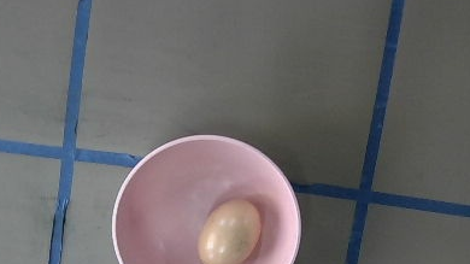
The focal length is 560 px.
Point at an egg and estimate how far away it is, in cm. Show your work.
Position in the image: (230, 234)
Opposite edges: (204, 223), (254, 248)
Span in the image = sqrt((254 - 204)^2 + (248 - 223)^2) = 56 px
Actual span ≈ 4.2 cm
Depth = focal length * actual span / span in the image = 560 * 4.2 / 56 = 42.0 cm
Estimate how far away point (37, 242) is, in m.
0.455
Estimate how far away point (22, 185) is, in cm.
45.0
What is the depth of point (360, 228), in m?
0.453
